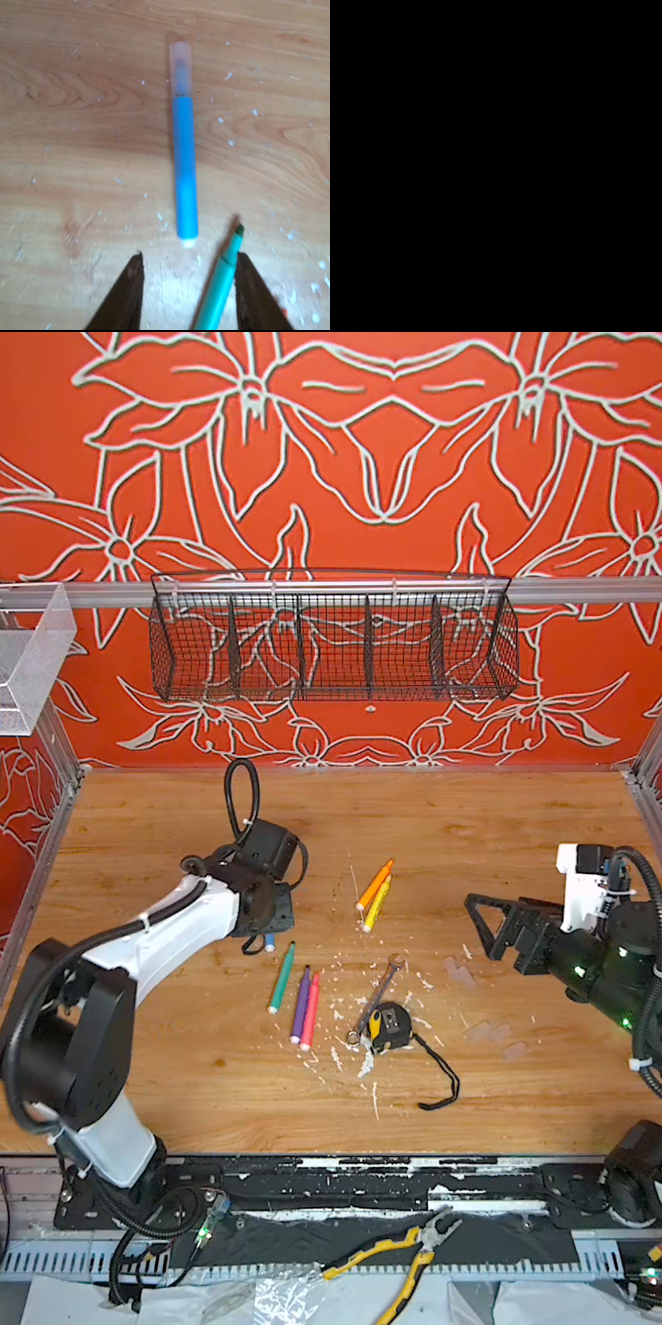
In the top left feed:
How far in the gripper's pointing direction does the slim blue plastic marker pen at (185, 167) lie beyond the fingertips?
0.072 metres.
